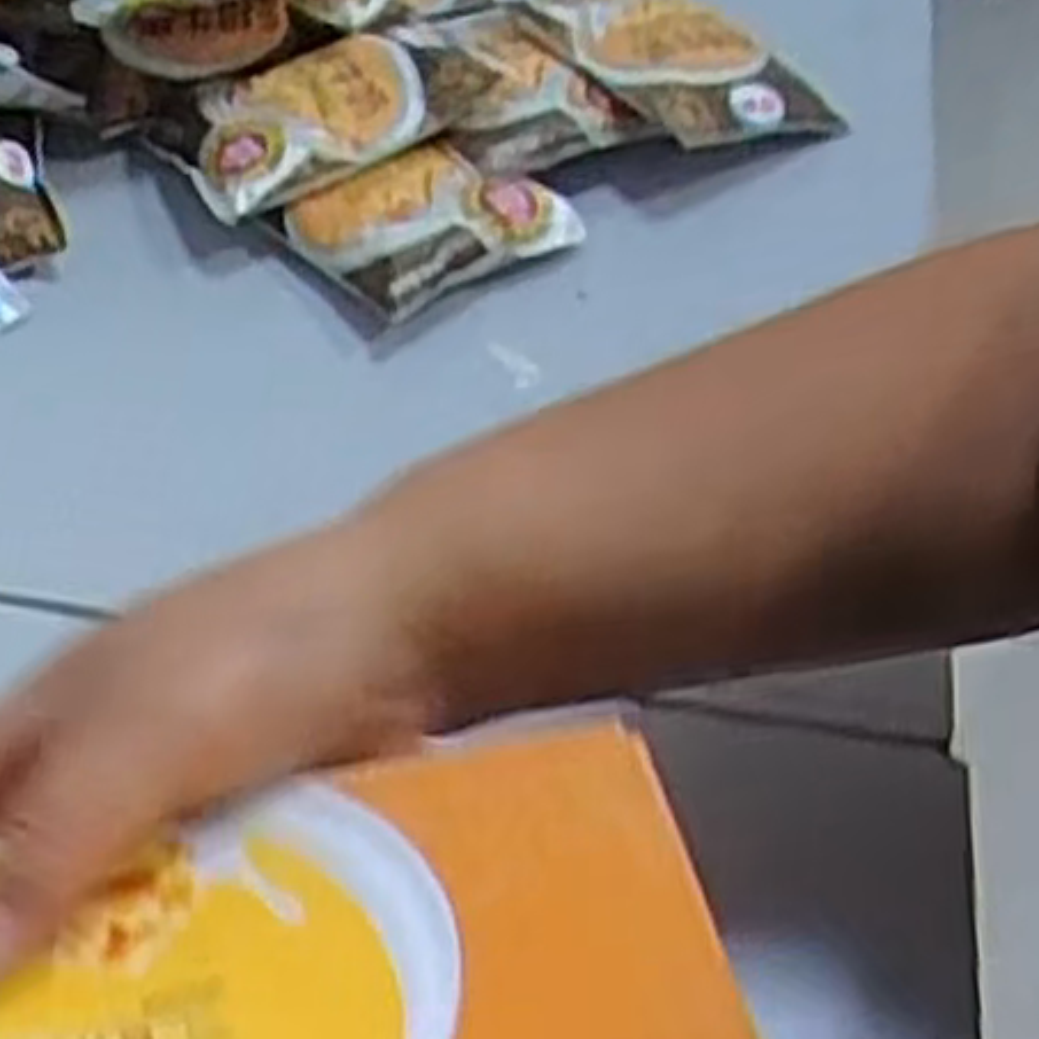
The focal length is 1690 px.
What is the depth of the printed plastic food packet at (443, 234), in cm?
64.9
